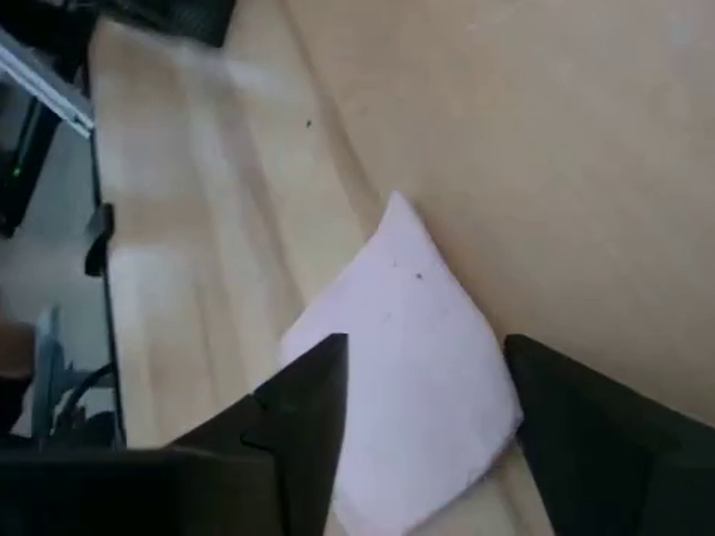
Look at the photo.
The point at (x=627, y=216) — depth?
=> The camera is 7.6 cm from the point at (x=627, y=216).
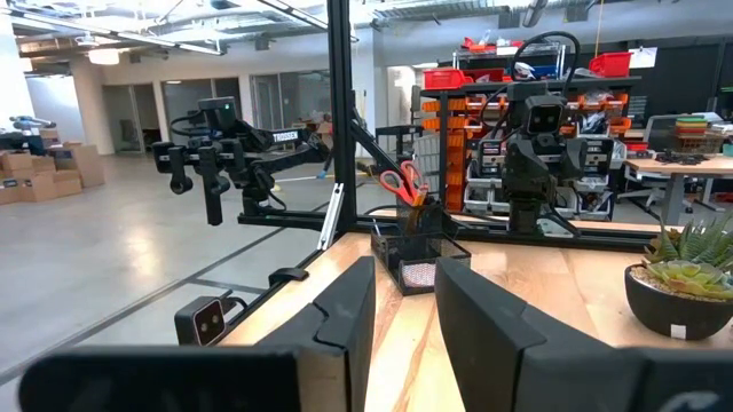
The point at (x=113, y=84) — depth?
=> The camera is 550.4 cm from the point at (x=113, y=84).
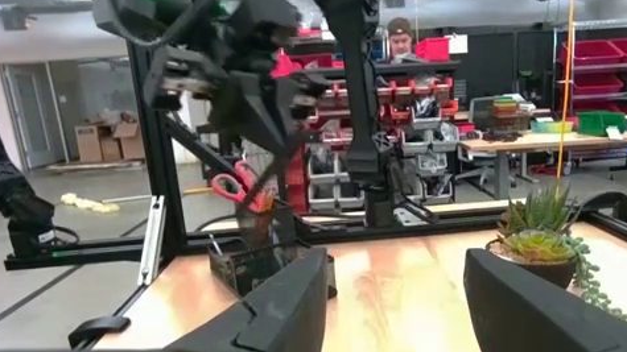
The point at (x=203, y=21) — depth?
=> The camera is 41.4 cm from the point at (x=203, y=21).
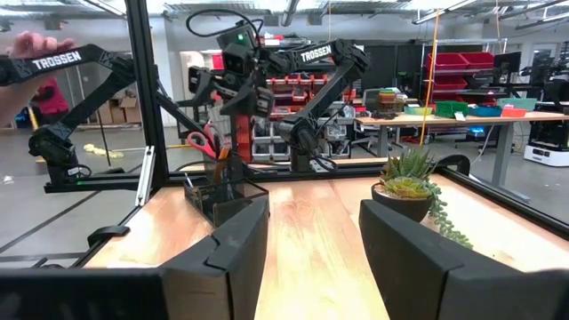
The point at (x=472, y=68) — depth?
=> The camera is 460.7 cm from the point at (x=472, y=68).
